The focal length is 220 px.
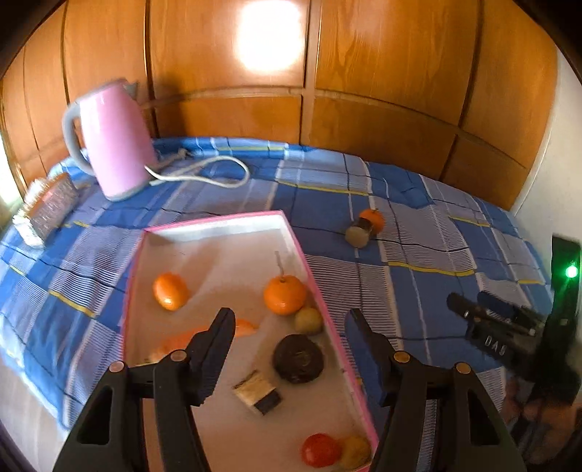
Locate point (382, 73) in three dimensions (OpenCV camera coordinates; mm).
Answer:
(197, -381, 326)

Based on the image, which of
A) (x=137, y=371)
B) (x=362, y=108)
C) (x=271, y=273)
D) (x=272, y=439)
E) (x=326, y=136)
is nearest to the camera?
(x=137, y=371)

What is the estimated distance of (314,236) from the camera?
12.13 inches

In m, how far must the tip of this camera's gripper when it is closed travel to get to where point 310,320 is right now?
0.07

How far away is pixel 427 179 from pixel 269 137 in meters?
0.39

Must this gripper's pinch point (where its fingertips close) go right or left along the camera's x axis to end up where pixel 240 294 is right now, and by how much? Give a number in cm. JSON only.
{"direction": "left", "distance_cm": 5.2}

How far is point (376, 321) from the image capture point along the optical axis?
221 mm

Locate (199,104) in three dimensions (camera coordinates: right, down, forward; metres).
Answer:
(-0.209, -0.347, 0.407)

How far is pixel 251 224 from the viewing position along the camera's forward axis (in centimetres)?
28.8

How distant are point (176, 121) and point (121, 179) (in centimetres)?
21.6

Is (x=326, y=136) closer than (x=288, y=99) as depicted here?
No

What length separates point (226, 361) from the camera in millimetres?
179

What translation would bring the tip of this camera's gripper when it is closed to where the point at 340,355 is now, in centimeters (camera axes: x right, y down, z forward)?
(4.3, 5.1, 3.9)

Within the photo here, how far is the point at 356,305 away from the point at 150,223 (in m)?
0.32

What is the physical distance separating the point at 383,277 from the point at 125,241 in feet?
1.23

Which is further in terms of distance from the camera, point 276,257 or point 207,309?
point 276,257

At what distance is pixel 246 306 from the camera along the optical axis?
8.73 inches

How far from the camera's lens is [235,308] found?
219 millimetres

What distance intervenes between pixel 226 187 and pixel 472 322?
1.285 ft

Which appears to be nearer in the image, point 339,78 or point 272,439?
point 272,439

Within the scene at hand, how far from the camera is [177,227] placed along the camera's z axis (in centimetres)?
26.0

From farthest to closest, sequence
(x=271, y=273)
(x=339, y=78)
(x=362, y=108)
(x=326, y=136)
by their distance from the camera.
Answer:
(x=326, y=136) → (x=362, y=108) → (x=339, y=78) → (x=271, y=273)

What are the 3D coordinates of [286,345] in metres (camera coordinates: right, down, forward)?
(-0.003, 0.077, 0.176)

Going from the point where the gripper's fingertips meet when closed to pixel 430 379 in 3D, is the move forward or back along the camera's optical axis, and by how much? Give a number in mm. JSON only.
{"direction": "back", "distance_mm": 70}

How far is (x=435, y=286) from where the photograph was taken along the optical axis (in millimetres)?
259

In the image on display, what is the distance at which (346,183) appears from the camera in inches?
15.64

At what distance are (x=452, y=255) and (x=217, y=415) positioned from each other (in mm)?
393
